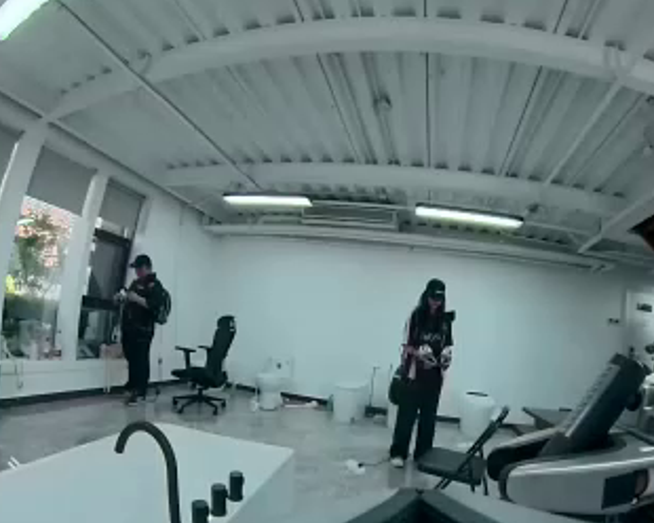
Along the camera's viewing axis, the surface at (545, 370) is 3.52m out.
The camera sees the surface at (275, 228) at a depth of 4.76m.
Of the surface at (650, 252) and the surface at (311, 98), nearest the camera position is the surface at (311, 98).
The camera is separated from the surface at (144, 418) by 2.97m.
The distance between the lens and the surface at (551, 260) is 3.66m.
